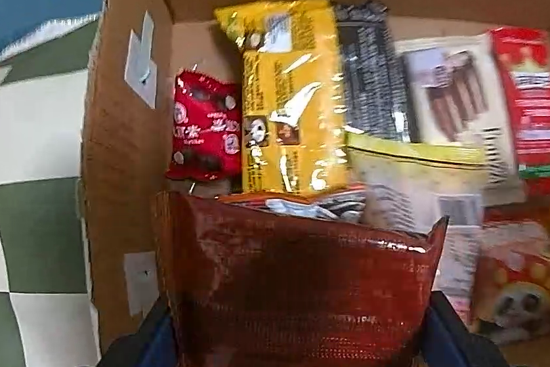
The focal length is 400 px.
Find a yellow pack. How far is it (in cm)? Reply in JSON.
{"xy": [288, 41], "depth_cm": 21.7}
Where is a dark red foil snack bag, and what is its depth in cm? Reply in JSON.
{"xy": [284, 305], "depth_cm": 9.8}
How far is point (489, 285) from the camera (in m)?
0.208
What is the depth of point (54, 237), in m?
0.217
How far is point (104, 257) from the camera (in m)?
0.148
